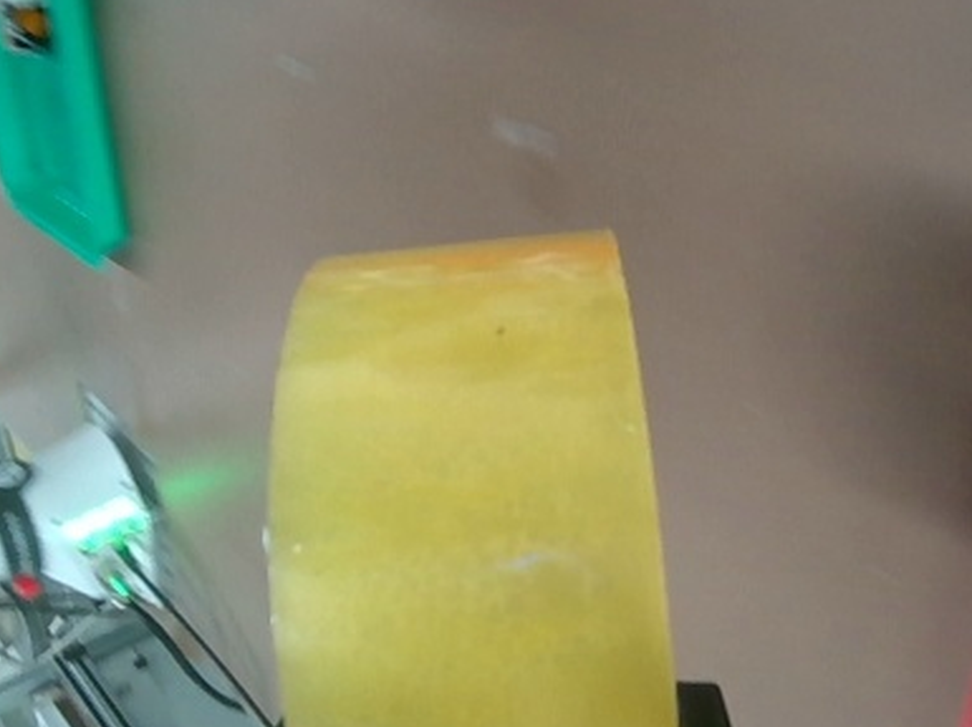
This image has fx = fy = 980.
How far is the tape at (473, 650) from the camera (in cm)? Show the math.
Real size ≈ 4.9 cm
Opposite edges: (273, 595), (660, 554)
Size in the image = √((660 - 273)² + (595 - 554)²) = 389 px
Depth = focal length × real size / size in the image = 980 × 4.9 / 389 = 12.3 cm
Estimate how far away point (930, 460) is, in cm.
36.2
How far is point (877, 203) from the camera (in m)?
0.346
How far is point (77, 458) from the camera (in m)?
1.075
